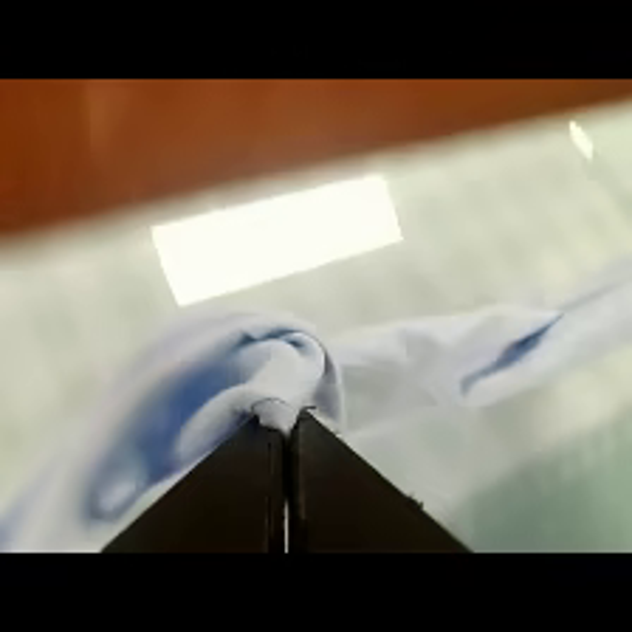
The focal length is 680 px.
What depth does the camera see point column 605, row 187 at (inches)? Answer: ~38.5 in.
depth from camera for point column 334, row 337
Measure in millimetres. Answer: ~717 mm.
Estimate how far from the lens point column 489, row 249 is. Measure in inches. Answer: ~33.0 in.
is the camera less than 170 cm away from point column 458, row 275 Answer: Yes.
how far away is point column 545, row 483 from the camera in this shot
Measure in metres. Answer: ~0.689 m.
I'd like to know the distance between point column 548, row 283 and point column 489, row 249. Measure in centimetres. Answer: ~8.4 cm.
